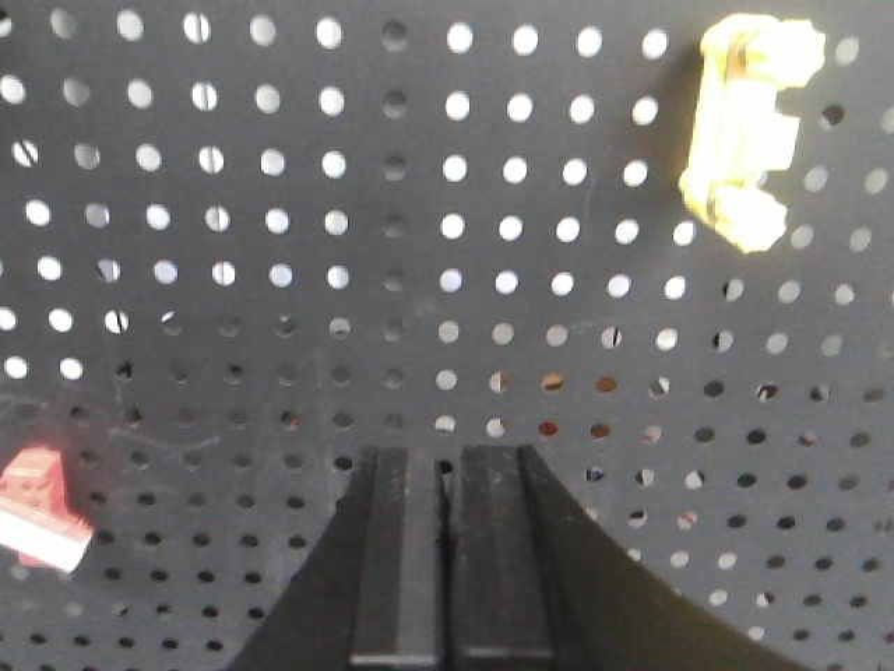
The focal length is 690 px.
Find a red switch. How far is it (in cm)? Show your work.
Location: (38, 506)
Edge pixels: (46, 446), (46, 566)
Span in pixels = 566 - 446 = 120 px
Real span ≈ 3.8 cm
Distance from the camera = focal length * real span / span in pixels = 690 * 3.8 / 120 = 21.9 cm
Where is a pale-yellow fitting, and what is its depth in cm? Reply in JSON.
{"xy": [749, 127], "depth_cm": 15.9}
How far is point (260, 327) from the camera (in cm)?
20.0
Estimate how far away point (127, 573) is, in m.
0.239
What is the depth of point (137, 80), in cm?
17.8
